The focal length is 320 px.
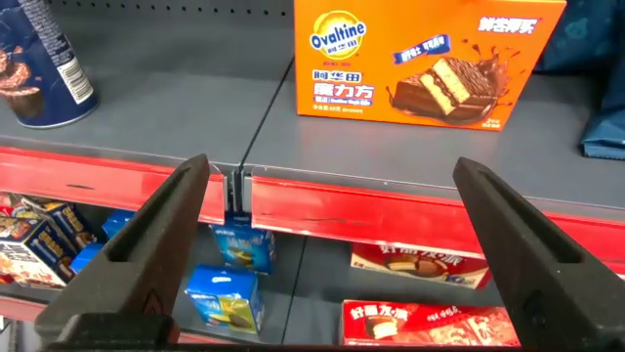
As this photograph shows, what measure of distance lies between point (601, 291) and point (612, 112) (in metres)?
0.277

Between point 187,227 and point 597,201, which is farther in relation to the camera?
point 597,201

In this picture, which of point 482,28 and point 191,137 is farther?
point 191,137

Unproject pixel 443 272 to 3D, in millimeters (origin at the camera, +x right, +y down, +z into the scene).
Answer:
(257, 186, 612)

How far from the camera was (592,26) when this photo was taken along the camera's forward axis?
31.0 cm

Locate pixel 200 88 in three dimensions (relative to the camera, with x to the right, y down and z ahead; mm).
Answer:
(-114, -90, 330)

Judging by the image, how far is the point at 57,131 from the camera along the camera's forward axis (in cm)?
27.7

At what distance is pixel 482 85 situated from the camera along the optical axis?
0.260 metres

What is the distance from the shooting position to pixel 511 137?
0.275m

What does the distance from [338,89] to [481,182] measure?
18.4cm

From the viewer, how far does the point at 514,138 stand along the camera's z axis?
274 mm

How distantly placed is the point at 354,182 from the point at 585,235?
0.540ft

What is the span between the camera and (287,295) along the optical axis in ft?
2.027

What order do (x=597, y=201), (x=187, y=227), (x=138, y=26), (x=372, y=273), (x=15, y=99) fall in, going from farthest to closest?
(x=372, y=273)
(x=138, y=26)
(x=15, y=99)
(x=597, y=201)
(x=187, y=227)

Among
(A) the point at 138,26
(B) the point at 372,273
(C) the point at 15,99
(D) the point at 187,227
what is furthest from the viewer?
(B) the point at 372,273

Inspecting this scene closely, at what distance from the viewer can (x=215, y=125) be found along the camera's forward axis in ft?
0.931

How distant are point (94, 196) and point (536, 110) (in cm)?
41.2

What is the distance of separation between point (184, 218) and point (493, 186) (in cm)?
10.0

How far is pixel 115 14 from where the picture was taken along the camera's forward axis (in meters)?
0.473

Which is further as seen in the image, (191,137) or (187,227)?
(191,137)

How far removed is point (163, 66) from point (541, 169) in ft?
1.271

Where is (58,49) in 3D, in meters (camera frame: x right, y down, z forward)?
(-0.205, -0.103, 0.257)

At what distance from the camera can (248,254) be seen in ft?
1.986
